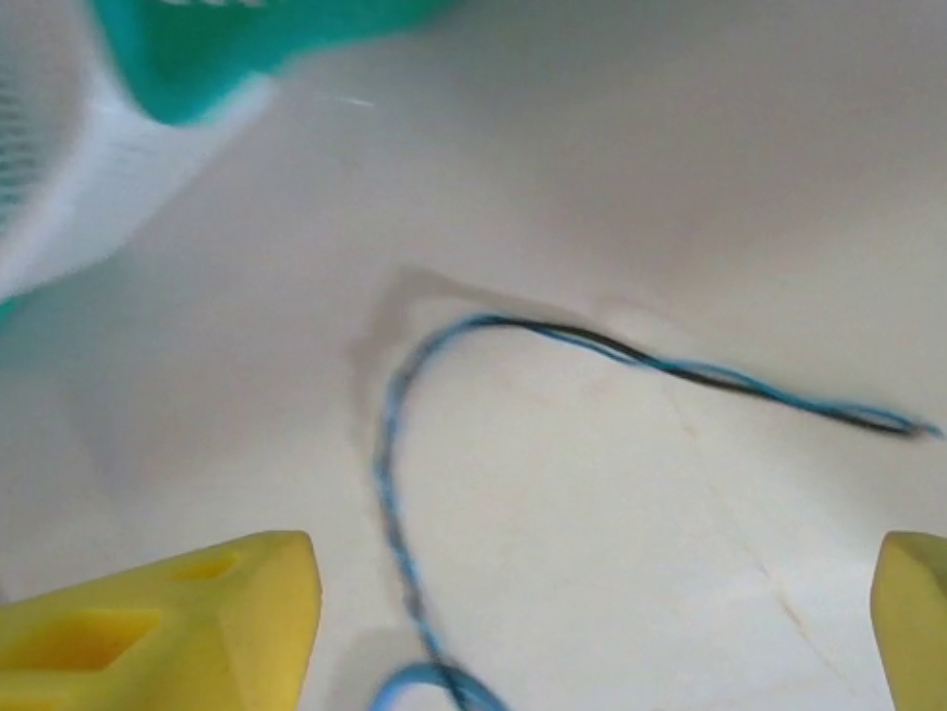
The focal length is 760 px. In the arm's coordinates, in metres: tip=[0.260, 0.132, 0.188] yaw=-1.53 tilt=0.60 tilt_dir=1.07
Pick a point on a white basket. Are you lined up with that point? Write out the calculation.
White basket: at (75, 166)
Spot straight below the gripper: (865, 329)
Error right in the picture ≈ -0.247 m
Error up in the picture ≈ 0.050 m
Picture right, in the arm's axes = (cos(yaw), sin(yaw)) = (cos(-1.53), sin(-1.53)) = (0.041, -0.999)
Picture up, in the arm's axes = (-sin(yaw), cos(yaw)) = (0.999, 0.041)
Move = error right × picture right + error up × picture up = -0.247 × (0.041, -0.999) + 0.050 × (0.999, 0.041) = (0.040, 0.249) m
New position = tip + move = (0.260, 0.132) + (0.040, 0.249) = (0.300, 0.381) m
Length of the move = √(0.040² + 0.249²) = 0.252 m
Lined up (within 0.02 m)? 0.252 ≥ 0.02, so no
